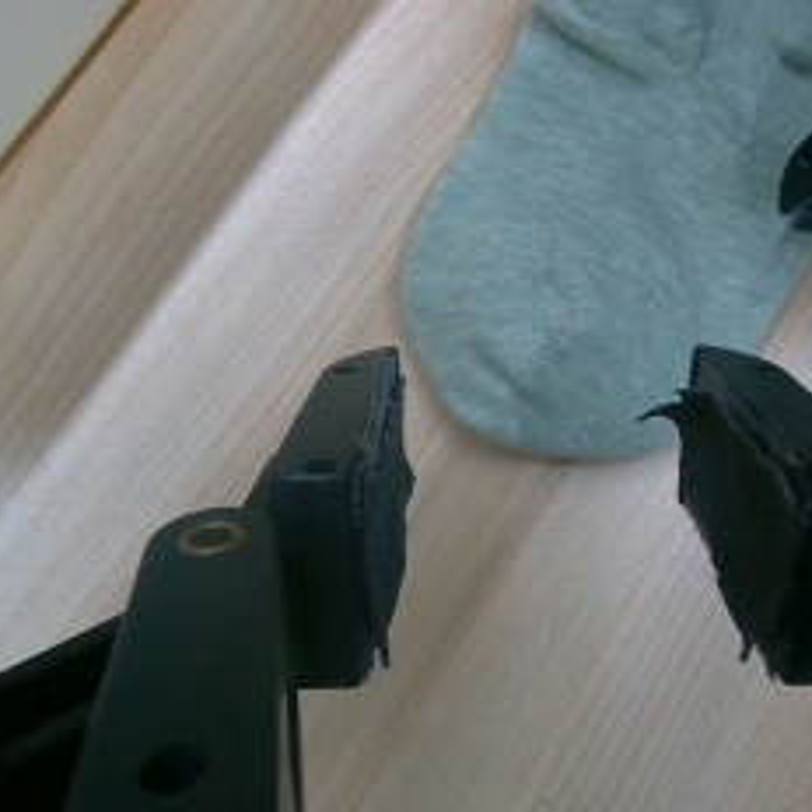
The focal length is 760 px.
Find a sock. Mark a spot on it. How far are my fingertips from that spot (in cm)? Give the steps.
Where the fingertips would meet: at (523, 387), depth ~ 10.8 cm
Sock: at (610, 253), depth ~ 15.2 cm
Forward = object depth - fingertip depth = 15.2 - 10.8 = 4.4 cm
Right of the fingertips ~ 1.9 cm
Down from the fingertips ~ -2.9 cm
Total distance = sqrt(forward**2 + right**2 + down**2) = sqrt(4.4**2 + 1.9**2 + (-2.9)**2) = 5.6 cm
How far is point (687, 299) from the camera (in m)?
0.158
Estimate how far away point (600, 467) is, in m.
0.162
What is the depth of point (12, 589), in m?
0.147
